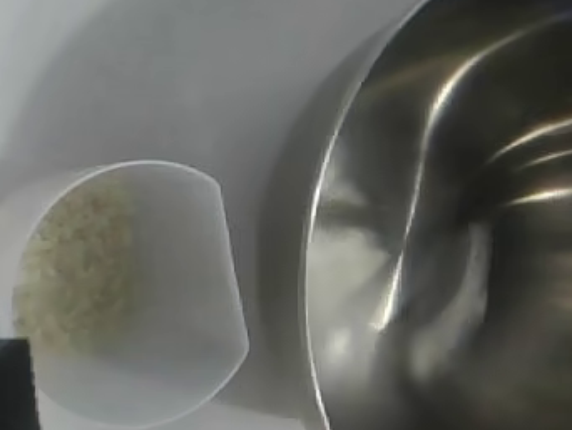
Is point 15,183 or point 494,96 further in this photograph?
point 494,96

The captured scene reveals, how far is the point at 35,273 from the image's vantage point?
0.31 meters

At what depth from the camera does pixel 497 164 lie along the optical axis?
397 millimetres

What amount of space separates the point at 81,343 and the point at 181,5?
0.13m

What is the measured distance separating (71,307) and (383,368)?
14.6 cm

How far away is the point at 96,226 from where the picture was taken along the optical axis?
12.57 inches

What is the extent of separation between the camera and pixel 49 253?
0.31 m

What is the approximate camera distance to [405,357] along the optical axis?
1.289 feet

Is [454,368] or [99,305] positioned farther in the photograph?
[454,368]

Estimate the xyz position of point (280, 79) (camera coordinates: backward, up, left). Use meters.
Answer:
(-0.364, 0.057, 0.002)

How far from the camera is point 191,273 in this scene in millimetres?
308

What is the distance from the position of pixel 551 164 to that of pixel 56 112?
218 mm

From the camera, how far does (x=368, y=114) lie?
373 millimetres

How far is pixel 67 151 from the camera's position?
317mm

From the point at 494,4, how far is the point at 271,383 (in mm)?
180

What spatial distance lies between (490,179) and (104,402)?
0.21 metres

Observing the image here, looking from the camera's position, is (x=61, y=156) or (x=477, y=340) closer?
(x=61, y=156)

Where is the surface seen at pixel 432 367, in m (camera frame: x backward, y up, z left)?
(-0.395, -0.070, -0.067)

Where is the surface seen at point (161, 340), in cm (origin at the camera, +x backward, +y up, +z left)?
(-31.0, -4.4, 4.4)

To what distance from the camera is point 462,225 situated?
403mm

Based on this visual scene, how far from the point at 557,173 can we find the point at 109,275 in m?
0.20
